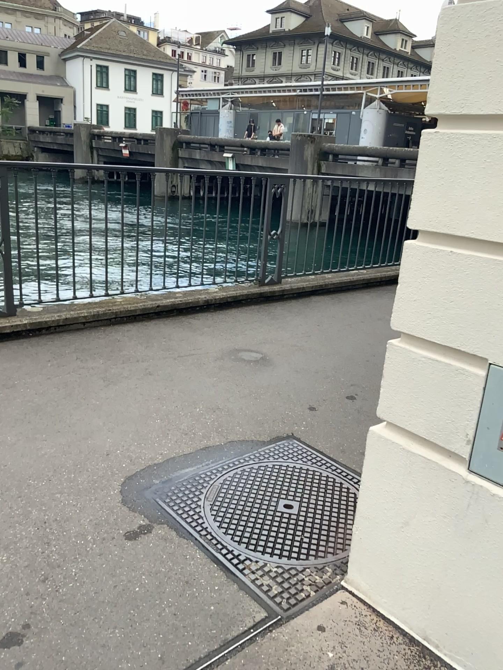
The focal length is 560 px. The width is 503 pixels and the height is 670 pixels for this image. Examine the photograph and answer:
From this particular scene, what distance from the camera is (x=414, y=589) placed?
159cm

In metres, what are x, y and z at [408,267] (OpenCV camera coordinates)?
(0.42, -0.16, 1.47)

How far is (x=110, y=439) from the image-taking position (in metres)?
2.57

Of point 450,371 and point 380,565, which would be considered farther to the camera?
point 380,565

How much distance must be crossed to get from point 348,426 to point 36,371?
1.80 meters

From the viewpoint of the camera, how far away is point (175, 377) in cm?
332

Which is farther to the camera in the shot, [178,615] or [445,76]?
[178,615]

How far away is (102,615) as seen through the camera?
1614 millimetres

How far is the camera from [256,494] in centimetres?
225

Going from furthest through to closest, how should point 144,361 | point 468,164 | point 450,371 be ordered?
1. point 144,361
2. point 450,371
3. point 468,164

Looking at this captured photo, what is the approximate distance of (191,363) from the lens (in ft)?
11.6

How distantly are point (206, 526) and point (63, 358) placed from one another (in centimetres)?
181

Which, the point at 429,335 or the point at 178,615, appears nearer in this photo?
the point at 429,335

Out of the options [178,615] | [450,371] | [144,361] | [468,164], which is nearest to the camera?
[468,164]

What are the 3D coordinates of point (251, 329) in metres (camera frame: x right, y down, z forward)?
(0.01, 0.02, 4.28)

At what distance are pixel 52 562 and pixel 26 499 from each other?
38cm

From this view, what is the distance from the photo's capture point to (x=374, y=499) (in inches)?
65.6

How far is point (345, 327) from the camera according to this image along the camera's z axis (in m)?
4.53

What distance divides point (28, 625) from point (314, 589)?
84cm

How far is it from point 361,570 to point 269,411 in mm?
1328

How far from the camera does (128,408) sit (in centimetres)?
289

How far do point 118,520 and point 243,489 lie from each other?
1.70 ft

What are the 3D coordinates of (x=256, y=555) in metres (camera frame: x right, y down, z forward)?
(0.02, 0.77, 1.90)
